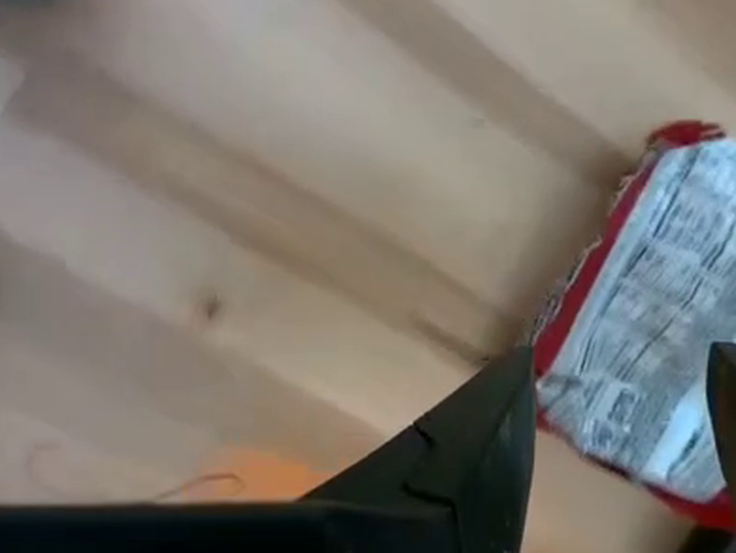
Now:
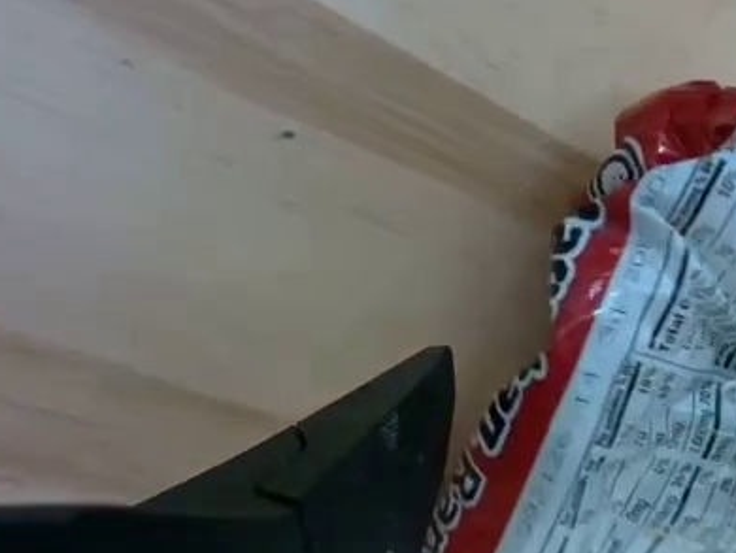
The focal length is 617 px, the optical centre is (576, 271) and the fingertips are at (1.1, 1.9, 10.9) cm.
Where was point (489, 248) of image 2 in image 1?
[570, 193]
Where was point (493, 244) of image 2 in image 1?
[572, 191]
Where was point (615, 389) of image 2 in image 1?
[633, 254]
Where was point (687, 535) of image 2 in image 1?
[664, 344]
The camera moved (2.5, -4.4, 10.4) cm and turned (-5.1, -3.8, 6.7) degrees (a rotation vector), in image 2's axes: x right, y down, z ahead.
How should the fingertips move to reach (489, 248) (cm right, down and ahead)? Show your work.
In image 1: (570, 193)
Lens distortion: small
With the camera's turn undone = (570, 193) rotated by (5.1, 3.8, -6.7) degrees = (599, 135)
Parallax in y = 135 − 248 = -113 px
Pixels from centre = 135 − 271 = -136 px
Depth = (focal length × move down − pixels from centre × move ahead) ÷ parallax = (617 × (-4.4) − (-136) × 10.4) ÷ (-113) = (-2714.8 − (-1414.4)) ÷ (-113) = -1300.4 ÷ (-113) = 11.5 cm
Right of the camera = (x − centre x) × depth ÷ focal length = (489 − 576) × 11.5 ÷ 617 = -1.6 cm
Down from the camera = (y − centre y) × depth ÷ focal length = (248 − 271) × 11.5 ÷ 617 = -0.4 cm
Offset = (right, down, depth) − fingertips = (-1.6, -0.4, 11.5) − (1.1, 1.9, 10.9) = (-2.7, -2.3, 0.6) cm
Between the fingers? no
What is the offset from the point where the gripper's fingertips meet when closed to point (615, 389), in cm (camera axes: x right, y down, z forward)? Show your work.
In image 1: (633, 254)
Lens distortion: small
With the camera's turn undone = (633, 254) rotated by (5.1, 3.8, -6.7) degrees = (669, 189)
Parallax in y = 189 − 389 = -200 px
Pixels from centre = 189 − 271 = -82 px
Depth = (focal length × move down − pixels from centre × move ahead) ÷ parallax = (617 × (-4.4) − (-82) × 10.4) ÷ (-200) = (-2714.8 − (-852.8)) ÷ (-200) = -1862 ÷ (-200) = 9.3 cm
Right of the camera = (x − centre x) × depth ÷ focal length = (615 − 576) × 9.3 ÷ 617 = 0.6 cm
Down from the camera = (y − centre y) × depth ÷ focal length = (389 − 271) × 9.3 ÷ 617 = 1.8 cm
Offset = (right, down, depth) − fingertips = (0.6, 1.8, 9.3) − (1.1, 1.9, 10.9) = (-0.5, -0.1, -1.6) cm
Between the fingers? yes
